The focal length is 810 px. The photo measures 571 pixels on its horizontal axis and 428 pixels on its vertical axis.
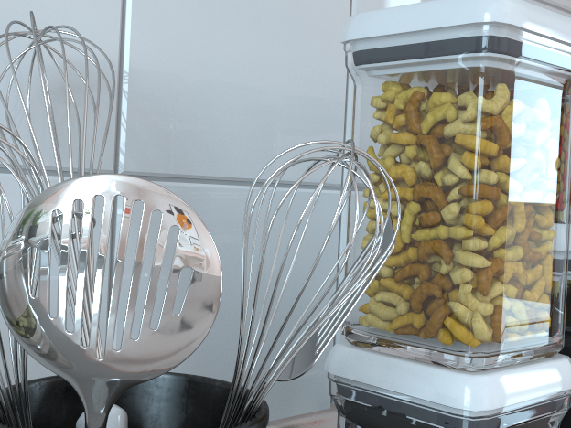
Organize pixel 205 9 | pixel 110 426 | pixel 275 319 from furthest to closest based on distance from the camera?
pixel 275 319 > pixel 205 9 > pixel 110 426

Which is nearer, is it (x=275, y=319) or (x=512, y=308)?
(x=512, y=308)

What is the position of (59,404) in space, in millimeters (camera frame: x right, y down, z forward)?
(-85, 72, 308)

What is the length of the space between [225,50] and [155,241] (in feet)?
0.42

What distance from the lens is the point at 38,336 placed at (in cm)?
21

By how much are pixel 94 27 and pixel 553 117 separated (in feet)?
0.81

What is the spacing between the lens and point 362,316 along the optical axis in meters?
0.39

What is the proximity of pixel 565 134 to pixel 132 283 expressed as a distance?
9.9 inches

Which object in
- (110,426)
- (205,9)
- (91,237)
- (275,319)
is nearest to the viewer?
(110,426)

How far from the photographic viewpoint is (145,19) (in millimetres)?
467

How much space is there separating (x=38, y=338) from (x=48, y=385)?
10 centimetres

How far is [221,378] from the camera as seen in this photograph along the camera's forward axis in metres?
0.52

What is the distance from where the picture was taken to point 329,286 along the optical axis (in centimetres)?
23

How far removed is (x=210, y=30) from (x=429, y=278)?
0.74ft

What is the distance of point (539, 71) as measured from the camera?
362 mm

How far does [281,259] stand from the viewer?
1.80 feet

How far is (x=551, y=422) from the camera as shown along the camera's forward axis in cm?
39

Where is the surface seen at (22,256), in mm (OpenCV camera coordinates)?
(-67, 11, 207)

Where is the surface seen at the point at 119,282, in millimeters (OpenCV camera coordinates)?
(-42, 17, 207)

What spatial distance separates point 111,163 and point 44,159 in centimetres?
4

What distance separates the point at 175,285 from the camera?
210 mm

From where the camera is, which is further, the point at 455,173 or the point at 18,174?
the point at 455,173

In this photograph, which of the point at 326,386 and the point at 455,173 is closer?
the point at 455,173
